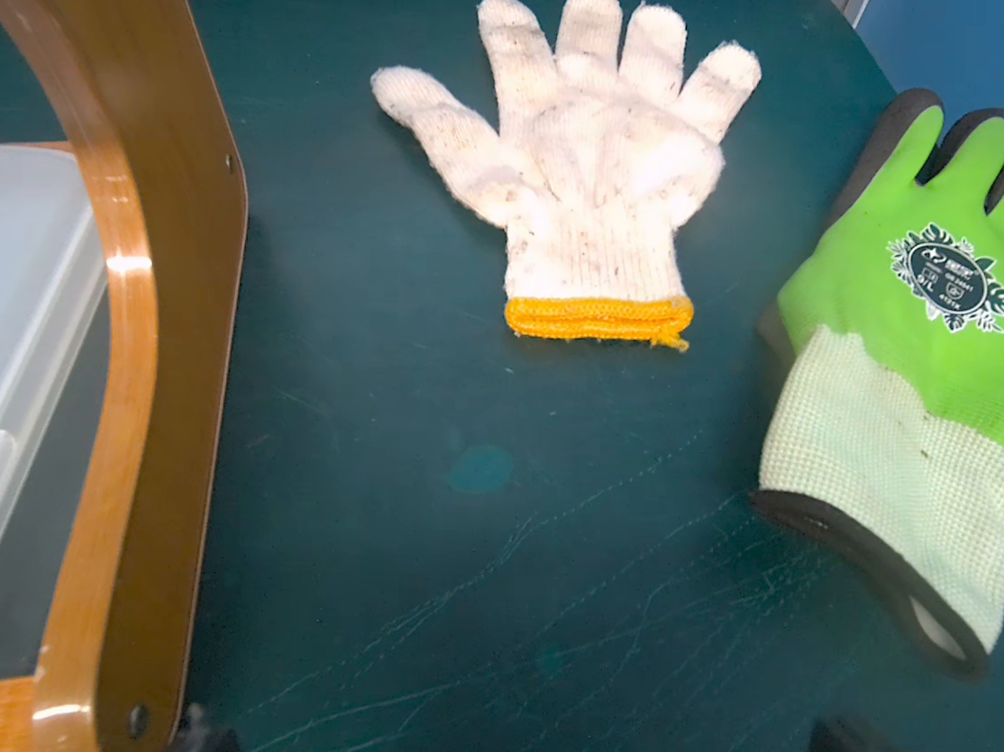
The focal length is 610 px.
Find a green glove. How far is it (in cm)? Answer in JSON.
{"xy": [937, 309], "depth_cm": 21.1}
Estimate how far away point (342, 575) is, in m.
0.167
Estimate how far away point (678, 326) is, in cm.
21.9
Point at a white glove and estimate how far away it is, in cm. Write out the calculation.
Pixel: (600, 167)
Endpoints: (386, 112), (704, 199)
Apparent span = sqrt((704 - 386)**2 + (199 - 112)**2) = 330 px
True span ~ 14.4 cm
Depth = focal length * true span / apparent span = 610 * 14.4 / 330 = 26.6 cm
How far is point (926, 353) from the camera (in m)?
0.202
